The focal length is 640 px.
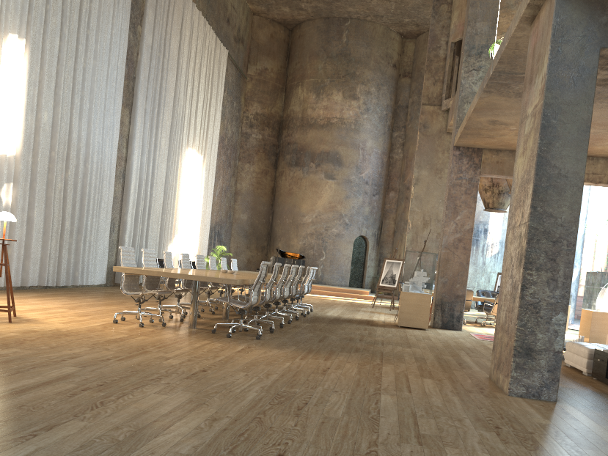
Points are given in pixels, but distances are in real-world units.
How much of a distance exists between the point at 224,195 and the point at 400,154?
825cm

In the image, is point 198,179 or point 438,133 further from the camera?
point 198,179

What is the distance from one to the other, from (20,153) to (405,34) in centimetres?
2114

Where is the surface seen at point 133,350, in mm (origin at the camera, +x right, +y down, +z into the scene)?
(-1692, 1213, 6281)

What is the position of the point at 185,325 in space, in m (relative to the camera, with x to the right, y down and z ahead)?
(-1.69, 1.39, 9.10)

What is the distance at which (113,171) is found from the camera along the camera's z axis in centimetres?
1570

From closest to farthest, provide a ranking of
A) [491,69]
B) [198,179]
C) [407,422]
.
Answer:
[407,422], [491,69], [198,179]

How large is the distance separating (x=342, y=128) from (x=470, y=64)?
14041 mm

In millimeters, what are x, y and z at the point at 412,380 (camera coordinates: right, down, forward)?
(1074, 1502, 6260)

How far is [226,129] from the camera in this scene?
1024 inches

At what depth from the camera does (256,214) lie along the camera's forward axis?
28.9 m

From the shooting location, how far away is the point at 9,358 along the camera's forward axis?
5.22 metres

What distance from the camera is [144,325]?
27.3ft

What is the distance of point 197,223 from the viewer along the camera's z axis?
2270 centimetres

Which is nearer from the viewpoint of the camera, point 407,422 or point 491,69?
point 407,422

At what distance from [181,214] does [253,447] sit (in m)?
17.9

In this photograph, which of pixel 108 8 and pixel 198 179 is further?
pixel 198 179

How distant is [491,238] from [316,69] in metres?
10.3

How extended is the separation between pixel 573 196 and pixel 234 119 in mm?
22203

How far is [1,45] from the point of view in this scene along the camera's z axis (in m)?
11.0

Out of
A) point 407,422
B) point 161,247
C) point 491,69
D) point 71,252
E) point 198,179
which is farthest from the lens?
point 198,179

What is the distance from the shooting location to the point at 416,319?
1271 centimetres

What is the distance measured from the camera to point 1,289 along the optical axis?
38.3ft
